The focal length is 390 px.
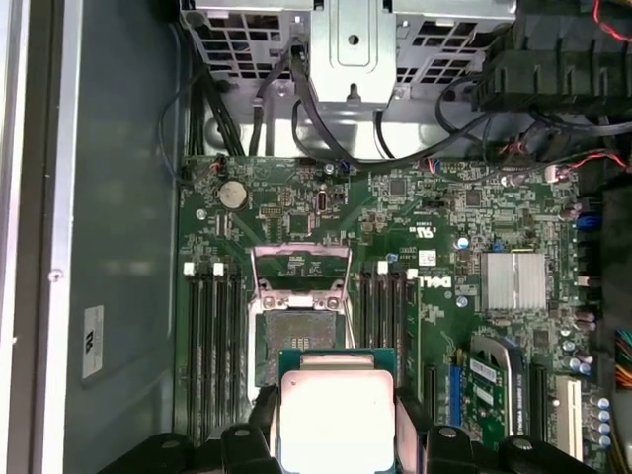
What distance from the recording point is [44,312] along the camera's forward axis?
0.14 metres

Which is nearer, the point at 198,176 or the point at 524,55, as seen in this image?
the point at 524,55

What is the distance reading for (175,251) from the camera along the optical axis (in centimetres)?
28.5

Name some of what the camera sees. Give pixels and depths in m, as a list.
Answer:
- green motherboard (434, 212): 0.297 m
- cpu (335, 417): 0.145 m
- silver heatsink (513, 278): 0.286 m
- open socket (296, 331): 0.285 m

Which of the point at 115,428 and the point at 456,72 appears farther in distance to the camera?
the point at 456,72

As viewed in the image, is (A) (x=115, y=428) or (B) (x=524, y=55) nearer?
(A) (x=115, y=428)

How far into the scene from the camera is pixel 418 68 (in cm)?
28.5

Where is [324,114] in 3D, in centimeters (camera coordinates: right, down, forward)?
(0.8, -10.1, 31.2)

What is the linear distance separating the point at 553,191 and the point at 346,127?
0.17 m

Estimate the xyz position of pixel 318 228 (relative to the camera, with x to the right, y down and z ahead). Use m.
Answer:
(0.003, -0.009, 0.293)

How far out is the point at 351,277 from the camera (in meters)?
0.29

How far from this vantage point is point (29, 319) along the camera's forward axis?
0.14 m

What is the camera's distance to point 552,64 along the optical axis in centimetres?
22.8

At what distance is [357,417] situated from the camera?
0.14 meters

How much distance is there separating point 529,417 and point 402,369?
101mm

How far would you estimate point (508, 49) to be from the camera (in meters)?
0.23

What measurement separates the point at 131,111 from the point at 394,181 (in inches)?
7.22

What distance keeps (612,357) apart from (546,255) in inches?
3.30
